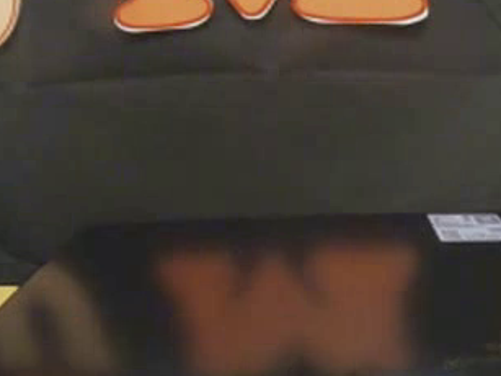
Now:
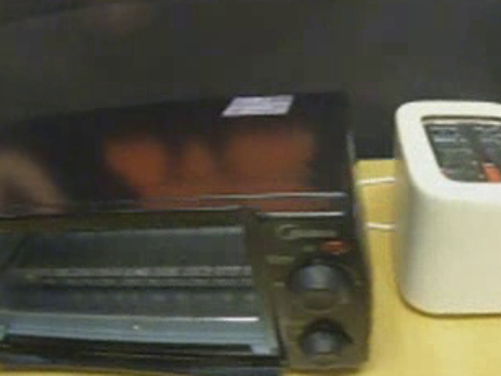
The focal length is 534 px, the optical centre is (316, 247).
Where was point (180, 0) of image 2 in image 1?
[271, 78]
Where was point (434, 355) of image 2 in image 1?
out of view
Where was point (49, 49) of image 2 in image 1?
[98, 125]
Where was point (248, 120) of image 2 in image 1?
[473, 238]
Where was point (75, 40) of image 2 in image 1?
[133, 116]
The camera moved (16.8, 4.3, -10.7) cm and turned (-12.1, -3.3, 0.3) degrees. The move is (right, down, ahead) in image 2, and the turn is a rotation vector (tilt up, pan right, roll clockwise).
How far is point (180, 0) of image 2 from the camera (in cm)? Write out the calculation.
In image 1: (271, 78)
Lens distortion: too large to triangulate
Depth ≈ 65.3 cm
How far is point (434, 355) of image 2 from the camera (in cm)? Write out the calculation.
In image 1: out of view, so can't triangulate
Depth ≈ 42.3 cm
